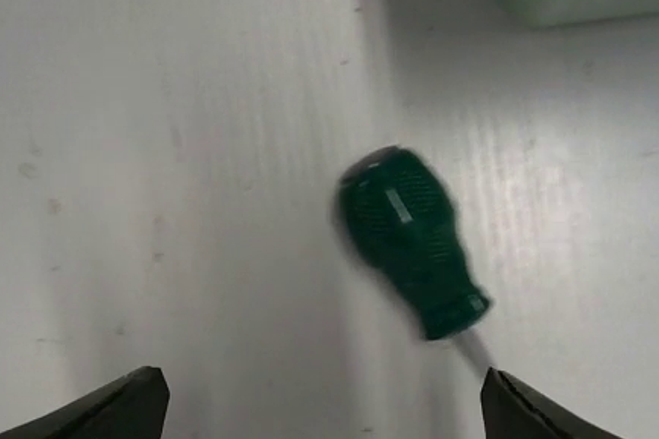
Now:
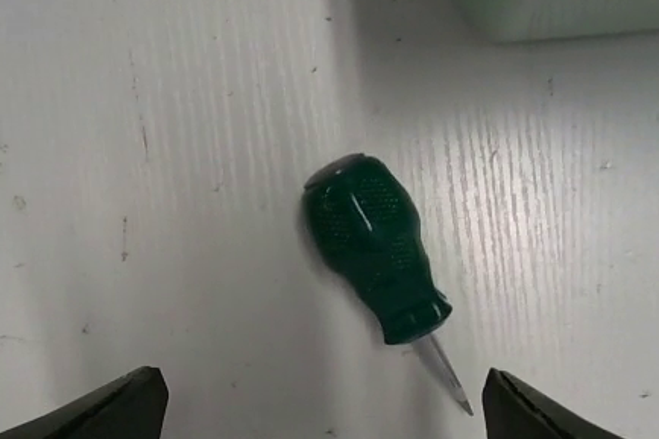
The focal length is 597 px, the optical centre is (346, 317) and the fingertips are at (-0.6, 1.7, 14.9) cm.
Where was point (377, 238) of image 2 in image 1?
[414, 232]
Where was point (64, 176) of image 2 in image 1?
[96, 178]
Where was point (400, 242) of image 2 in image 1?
[437, 235]
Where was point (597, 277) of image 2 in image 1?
[640, 267]
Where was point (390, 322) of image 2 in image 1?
[430, 317]
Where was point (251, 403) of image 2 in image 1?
[282, 401]
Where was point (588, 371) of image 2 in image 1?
[632, 364]
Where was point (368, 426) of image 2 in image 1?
[405, 422]
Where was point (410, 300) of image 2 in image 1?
[449, 294]
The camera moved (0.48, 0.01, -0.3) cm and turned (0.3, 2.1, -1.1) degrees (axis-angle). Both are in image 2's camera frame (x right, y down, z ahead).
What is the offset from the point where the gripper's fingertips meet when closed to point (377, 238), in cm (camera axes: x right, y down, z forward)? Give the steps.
Match in image 1: (414, 232)
Lens distortion: small
With the camera's turn undone = (414, 232) rotated by (-0.3, -2.1, 1.1) degrees = (393, 237)
Parallax in x = 393 − 377 = 16 px
Pixels from centre = 393 − 346 = 47 px
Depth = (focal length × move right − pixels from centre × move ahead) / parallax = (597 × 0.48 − 47 × (-0.3)) / 16 = (286.56 − (-14.1)) / 16 = 300.66 / 16 = 18.8 cm
Right of the camera = (x − centre x) × depth / focal length = (377 − 346) × 18.8 / 597 = 1.0 cm
Down from the camera = (y − centre y) × depth / focal length = (238 − 317) × 18.8 / 597 = -2.5 cm
Offset = (right, down, depth) − fingertips = (1.0, -2.5, 18.8) − (-0.6, 1.7, 14.9) = (1.6, -4.2, 3.9) cm
Between the fingers? no
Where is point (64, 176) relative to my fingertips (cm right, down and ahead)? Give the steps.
Match in image 1: (96, 178)
Lens distortion: small
With the camera's turn undone = (96, 178) rotated by (-0.3, -2.1, 1.1) degrees = (73, 174)
Parallax in x = 73 − 64 = 9 px, too small to triangulate
Depth by eye ≈ 20.9 cm
Right of the camera = (x − centre x) × depth / focal length = (64 − 346) × 20.9 / 597 = -9.9 cm
Down from the camera = (y − centre y) × depth / focal length = (176 − 317) × 20.9 / 597 = -4.9 cm
Offset = (right, down, depth) − fingertips = (-9.9, -4.9, 20.9) − (-0.6, 1.7, 14.9) = (-9.3, -6.6, 6.0) cm
Between the fingers? no
